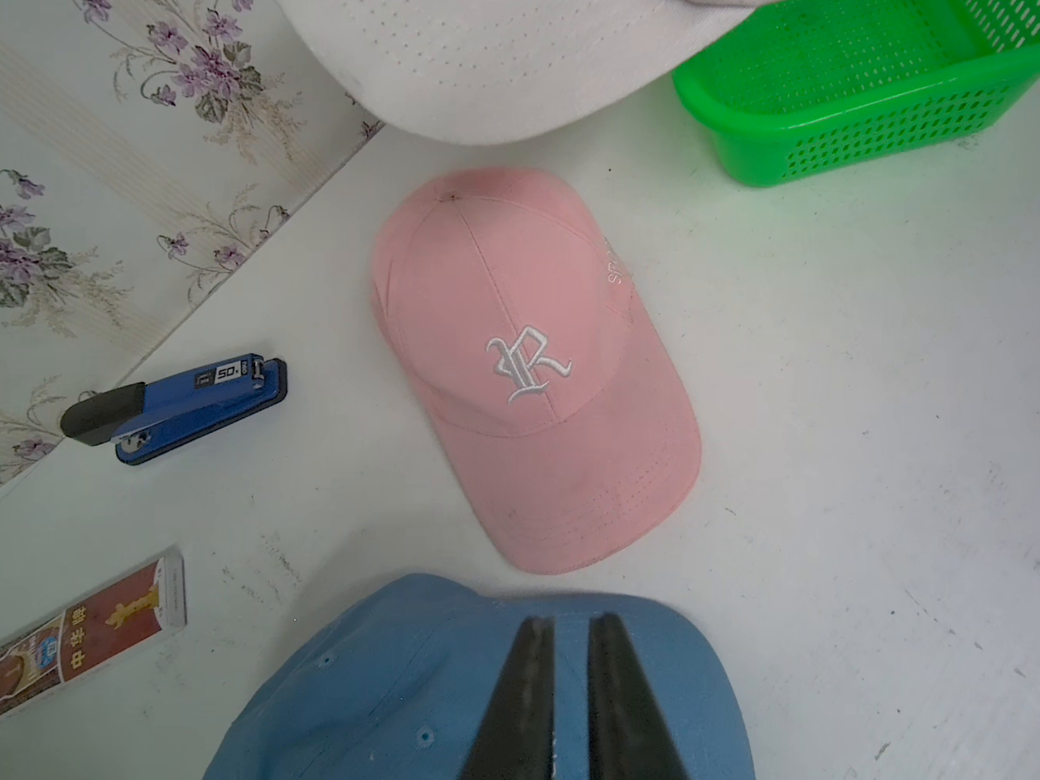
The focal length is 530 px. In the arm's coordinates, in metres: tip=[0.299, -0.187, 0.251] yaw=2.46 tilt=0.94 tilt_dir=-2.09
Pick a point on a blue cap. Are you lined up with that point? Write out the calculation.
Blue cap: at (398, 698)
Going straight down, the gripper lands at: (665, 623)
Gap right in the image ≈ -0.115 m
Gap up in the image ≈ -0.026 m
Image right, in the arm's axes = (cos(yaw), sin(yaw)) = (cos(2.46), sin(2.46)) = (-0.777, 0.630)
Image up, in the arm's axes = (-sin(yaw), cos(yaw)) = (-0.630, -0.777)
Move = gap right · image right + gap up · image up = -0.115 · (-0.777, 0.630) + (-0.026) · (-0.630, -0.777) = (0.106, -0.052) m
Target = tip + move = (0.299, -0.187) + (0.106, -0.052) = (0.405, -0.239) m
Distance to move = √(0.106² + (-0.052)²) = 0.118 m
Lined up (within 0.02 m)? 0.118 ≥ 0.02, so no
